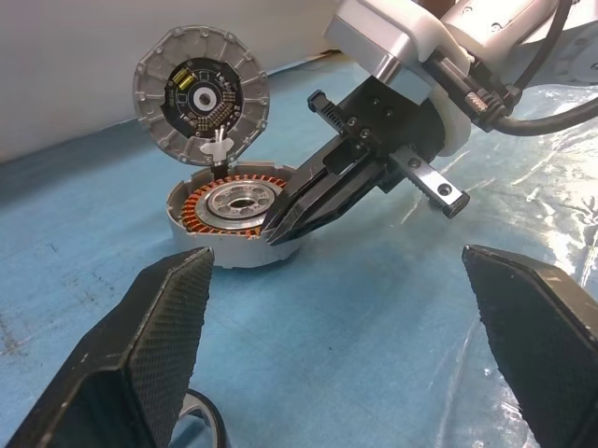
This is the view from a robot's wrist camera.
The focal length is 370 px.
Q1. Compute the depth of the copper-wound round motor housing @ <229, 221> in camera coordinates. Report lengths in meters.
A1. Approximately 0.216 m.

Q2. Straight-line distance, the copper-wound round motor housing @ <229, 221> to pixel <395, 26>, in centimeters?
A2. Approximately 13.3 cm.

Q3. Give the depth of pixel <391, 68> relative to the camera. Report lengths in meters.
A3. Approximately 0.133 m.

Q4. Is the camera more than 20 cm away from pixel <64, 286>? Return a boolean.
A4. True

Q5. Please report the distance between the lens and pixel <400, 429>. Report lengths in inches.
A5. Approximately 5.5 in.

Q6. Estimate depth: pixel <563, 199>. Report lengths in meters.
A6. Approximately 0.253 m.

